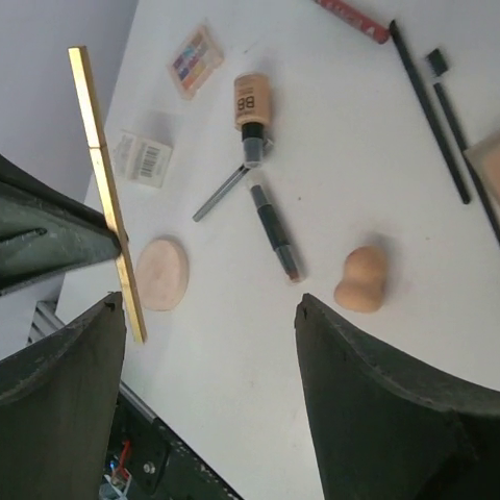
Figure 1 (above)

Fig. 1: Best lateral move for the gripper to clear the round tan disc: right.
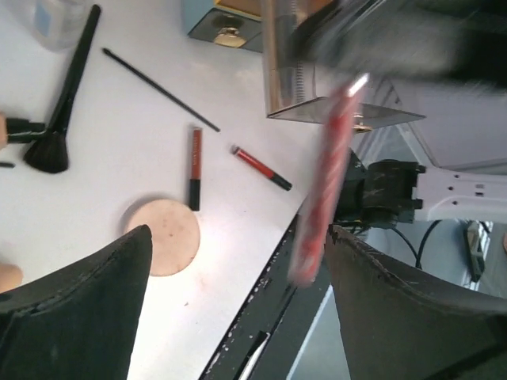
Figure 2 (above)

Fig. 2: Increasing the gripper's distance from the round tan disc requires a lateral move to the right.
